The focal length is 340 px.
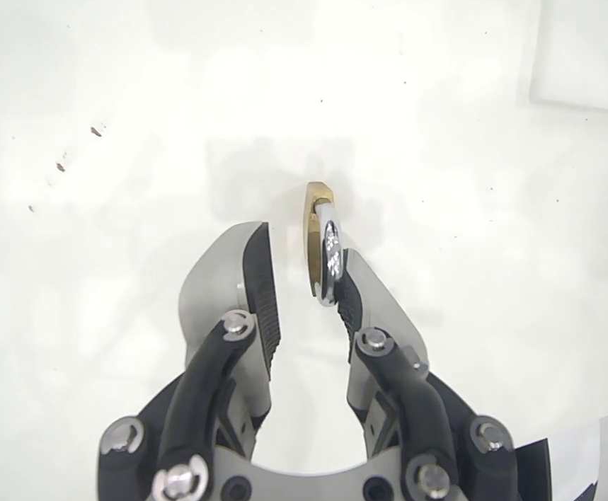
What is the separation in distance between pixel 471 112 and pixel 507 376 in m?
0.156

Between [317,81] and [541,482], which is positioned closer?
[317,81]

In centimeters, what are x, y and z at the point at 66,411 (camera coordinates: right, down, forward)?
(-13.8, 9.3, 19.1)

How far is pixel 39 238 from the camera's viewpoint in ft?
0.529

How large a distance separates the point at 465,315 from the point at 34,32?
0.798 feet

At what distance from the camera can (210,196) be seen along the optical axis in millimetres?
159

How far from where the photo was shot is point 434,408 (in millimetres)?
70

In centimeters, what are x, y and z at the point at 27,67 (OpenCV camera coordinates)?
(-11.7, -7.7, 14.0)

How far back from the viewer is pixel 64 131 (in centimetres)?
14.8

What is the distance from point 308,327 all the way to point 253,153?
0.306 feet

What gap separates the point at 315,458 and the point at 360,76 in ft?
0.716

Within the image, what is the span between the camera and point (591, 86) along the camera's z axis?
0.151 m

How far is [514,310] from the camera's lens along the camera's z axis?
0.606 feet

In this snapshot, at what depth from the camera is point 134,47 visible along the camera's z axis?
0.140 m

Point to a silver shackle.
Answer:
[315, 224]

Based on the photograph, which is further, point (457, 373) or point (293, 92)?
point (457, 373)

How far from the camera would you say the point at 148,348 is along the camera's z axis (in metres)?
0.181
